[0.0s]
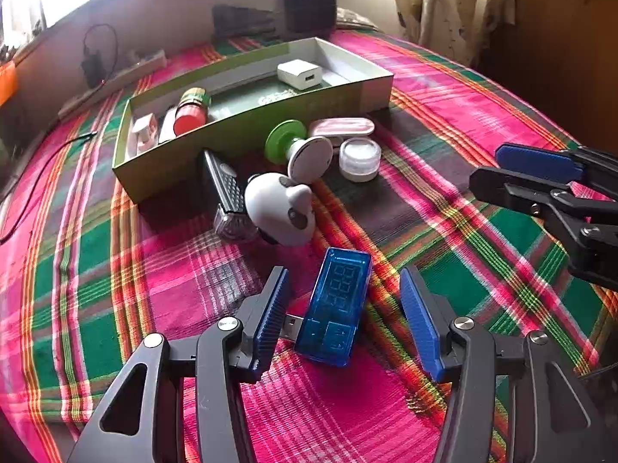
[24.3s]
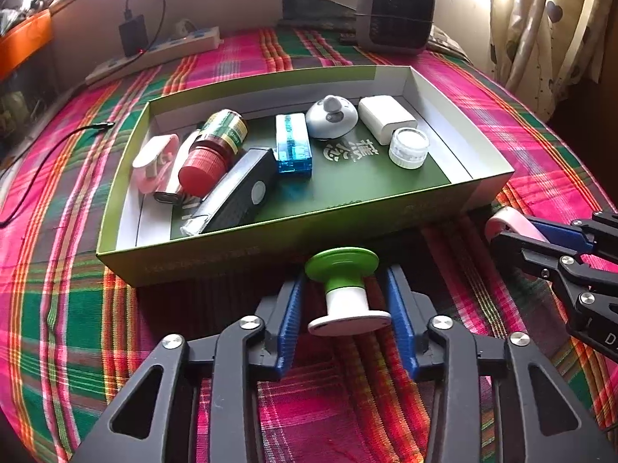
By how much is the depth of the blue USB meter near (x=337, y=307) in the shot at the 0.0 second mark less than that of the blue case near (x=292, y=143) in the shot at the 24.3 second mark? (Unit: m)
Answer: 0.059
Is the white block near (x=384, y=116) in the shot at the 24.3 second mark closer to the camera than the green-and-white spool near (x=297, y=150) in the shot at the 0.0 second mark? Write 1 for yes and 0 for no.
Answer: 0
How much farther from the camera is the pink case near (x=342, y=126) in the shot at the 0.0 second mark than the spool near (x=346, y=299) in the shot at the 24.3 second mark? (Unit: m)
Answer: 0.080
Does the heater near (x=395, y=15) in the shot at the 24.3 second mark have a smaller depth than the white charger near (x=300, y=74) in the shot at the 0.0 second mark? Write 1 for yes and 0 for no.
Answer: 0
